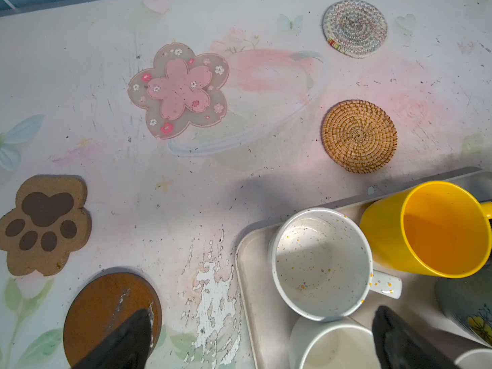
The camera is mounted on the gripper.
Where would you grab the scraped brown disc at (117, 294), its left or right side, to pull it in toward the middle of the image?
Right
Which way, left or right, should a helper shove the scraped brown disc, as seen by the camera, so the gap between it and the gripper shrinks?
Right
